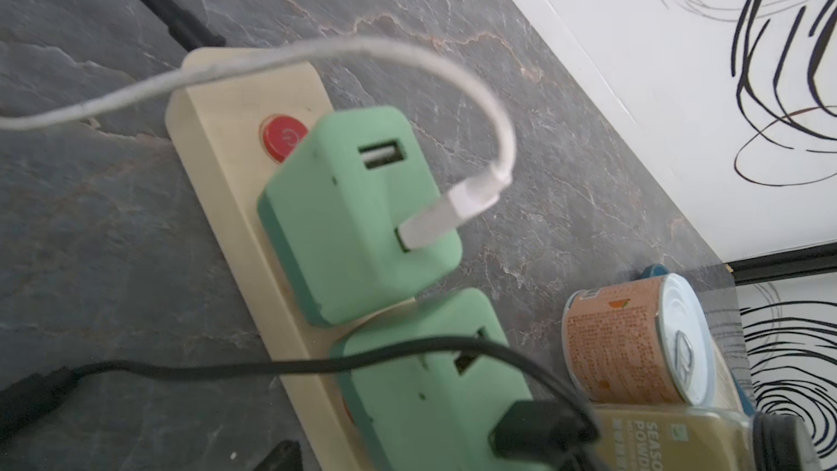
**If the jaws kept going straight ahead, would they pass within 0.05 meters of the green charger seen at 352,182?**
no

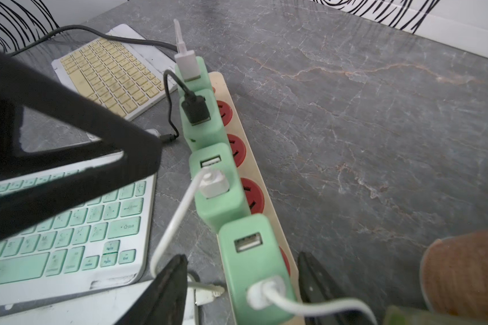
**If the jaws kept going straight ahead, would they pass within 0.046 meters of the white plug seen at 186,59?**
no

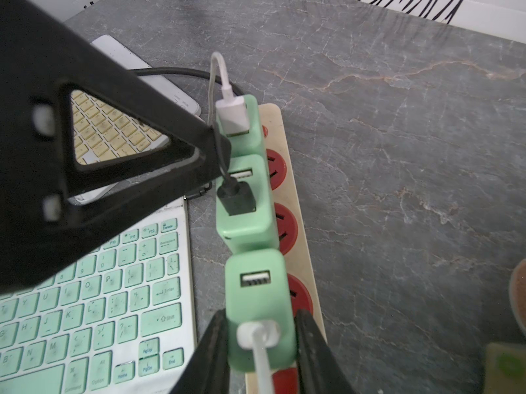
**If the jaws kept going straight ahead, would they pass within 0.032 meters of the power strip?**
yes

